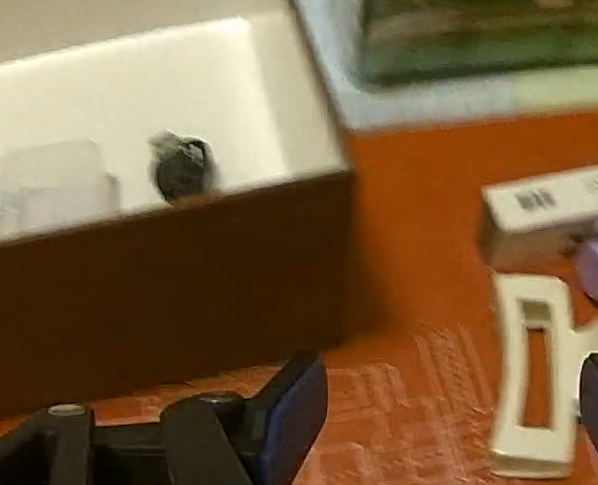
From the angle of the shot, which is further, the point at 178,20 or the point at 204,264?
the point at 178,20

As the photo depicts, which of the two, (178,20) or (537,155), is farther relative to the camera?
(178,20)

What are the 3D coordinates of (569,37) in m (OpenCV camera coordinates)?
(0.162, -0.126, 0.386)

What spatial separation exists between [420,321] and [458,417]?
1.98 inches

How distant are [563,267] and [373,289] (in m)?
0.095

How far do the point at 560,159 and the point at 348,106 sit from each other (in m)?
0.126

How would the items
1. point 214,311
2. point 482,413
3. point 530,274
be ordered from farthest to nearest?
point 530,274 > point 482,413 > point 214,311

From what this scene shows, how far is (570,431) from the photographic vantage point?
25.0 cm

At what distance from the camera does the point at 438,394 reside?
0.292m

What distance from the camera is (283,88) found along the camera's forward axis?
1.079 ft

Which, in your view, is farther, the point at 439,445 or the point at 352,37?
the point at 352,37

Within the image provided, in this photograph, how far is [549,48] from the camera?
0.392 m

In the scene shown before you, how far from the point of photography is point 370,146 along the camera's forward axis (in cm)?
38.0

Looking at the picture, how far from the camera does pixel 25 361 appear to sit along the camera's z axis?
0.828 ft

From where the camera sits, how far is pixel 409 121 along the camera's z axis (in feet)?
1.273

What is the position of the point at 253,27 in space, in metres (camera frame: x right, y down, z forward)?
(-0.031, -0.130, 0.411)

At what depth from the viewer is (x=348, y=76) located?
407 mm

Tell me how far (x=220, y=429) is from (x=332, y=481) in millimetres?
192

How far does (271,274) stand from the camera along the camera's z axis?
0.809 feet

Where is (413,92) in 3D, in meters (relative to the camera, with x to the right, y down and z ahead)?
(0.067, -0.089, 0.400)

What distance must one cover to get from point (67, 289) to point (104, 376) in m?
0.067

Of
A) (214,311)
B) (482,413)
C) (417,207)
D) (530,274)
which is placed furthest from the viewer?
(417,207)

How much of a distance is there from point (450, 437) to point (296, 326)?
7.9 cm
